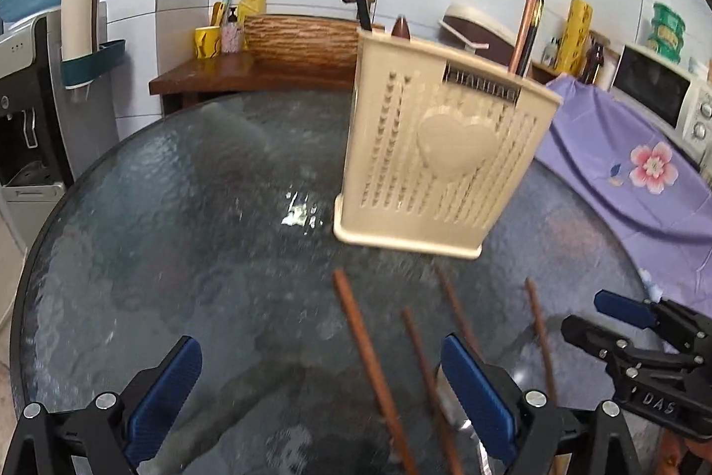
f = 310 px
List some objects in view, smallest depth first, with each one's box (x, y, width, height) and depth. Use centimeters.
- beige plastic utensil holder: [334, 31, 228, 228]; 17.4 cm
- brown wooden chopstick: [434, 262, 48, 96]; 20.0 cm
- woven basket: [245, 15, 114, 54]; 58.1 cm
- yellow cup: [194, 26, 27, 33]; 74.8 cm

